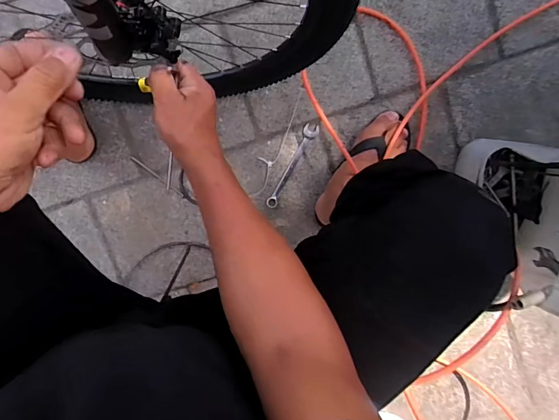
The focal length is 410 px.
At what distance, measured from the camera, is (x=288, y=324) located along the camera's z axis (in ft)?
1.19

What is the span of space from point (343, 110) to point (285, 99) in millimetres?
117

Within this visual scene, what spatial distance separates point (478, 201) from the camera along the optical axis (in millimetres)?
380

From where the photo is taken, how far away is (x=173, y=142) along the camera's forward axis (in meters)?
0.45

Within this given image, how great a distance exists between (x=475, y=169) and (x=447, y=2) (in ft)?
1.04

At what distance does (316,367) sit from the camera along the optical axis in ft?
1.10

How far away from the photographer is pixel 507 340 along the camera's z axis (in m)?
0.94

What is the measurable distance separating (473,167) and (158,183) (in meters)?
0.61

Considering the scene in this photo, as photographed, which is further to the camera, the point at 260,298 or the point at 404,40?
the point at 404,40

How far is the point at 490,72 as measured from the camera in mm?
789

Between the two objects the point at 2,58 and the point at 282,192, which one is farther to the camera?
the point at 282,192

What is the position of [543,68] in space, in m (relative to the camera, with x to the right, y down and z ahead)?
(0.502, -0.273, 0.785)

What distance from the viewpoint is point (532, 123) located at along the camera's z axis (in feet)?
2.67

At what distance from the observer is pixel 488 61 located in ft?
2.57

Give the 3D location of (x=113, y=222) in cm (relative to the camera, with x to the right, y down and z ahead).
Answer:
(-35.2, 2.4, 84.7)

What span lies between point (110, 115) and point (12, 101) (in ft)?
1.83

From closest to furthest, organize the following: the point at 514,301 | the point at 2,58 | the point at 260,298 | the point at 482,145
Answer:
the point at 2,58 → the point at 260,298 → the point at 514,301 → the point at 482,145

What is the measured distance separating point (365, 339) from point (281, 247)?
0.386ft

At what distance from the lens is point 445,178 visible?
395mm

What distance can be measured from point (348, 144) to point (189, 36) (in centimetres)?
37.8

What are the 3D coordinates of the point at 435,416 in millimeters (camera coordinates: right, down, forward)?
(340, 449, 983)

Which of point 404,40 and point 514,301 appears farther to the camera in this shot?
point 404,40

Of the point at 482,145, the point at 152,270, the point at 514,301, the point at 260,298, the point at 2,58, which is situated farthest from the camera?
the point at 152,270
